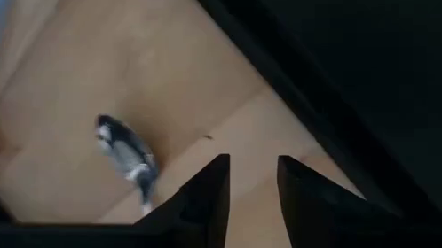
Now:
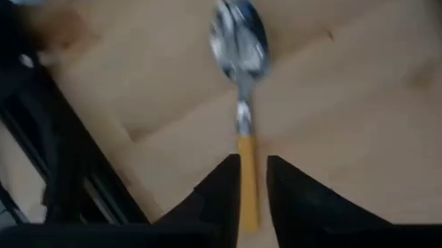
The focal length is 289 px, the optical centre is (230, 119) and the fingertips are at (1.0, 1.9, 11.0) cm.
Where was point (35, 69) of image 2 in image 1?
out of view
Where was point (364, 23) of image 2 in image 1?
[234, 123]
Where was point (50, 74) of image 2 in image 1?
out of view
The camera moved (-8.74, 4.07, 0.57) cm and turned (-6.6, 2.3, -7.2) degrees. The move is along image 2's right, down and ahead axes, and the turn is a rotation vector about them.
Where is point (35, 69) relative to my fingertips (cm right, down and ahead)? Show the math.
Match in image 1: out of view, so can't triangulate
Depth by eye ≈ 25.6 cm
Right of the camera ≈ -17.6 cm
Down from the camera ≈ -4.5 cm
Offset = (right, down, depth) - fingertips = (-17.6, -4.5, 25.6) - (1.0, 1.9, 11.0) = (-18.6, -6.4, 14.6) cm
Between the fingers? no
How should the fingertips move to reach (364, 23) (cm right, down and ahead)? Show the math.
Match in image 1: (234, 123)
Lens distortion: small
Corrected for the turn = (234, 123) rotated by (6.6, -2.3, 7.2) degrees = (224, 89)
Shift in x = 224 - 364 = -140 px
Pixels from centre = 224 - 230 = -6 px
Depth = (focal length * move right - pixels from centre * move ahead) / shift = (289 * (-8.74) - (-6) * 0.57) / (-140) = (-2525.86 - (-3.42)) / (-140) = -2522.44 / (-140) = 18.0 cm
Right of the camera = (x - centre x) * depth / focal length = (364 - 230) * 18.0 / 289 = 8.3 cm
Down from the camera = (y - centre y) * depth / focal length = (23 - 119) * 18.0 / 289 = -6.0 cm
Offset = (right, down, depth) - fingertips = (8.3, -6.0, 18.0) - (1.0, 1.9, 11.0) = (7.3, -7.9, 7.0) cm
Between the fingers? no
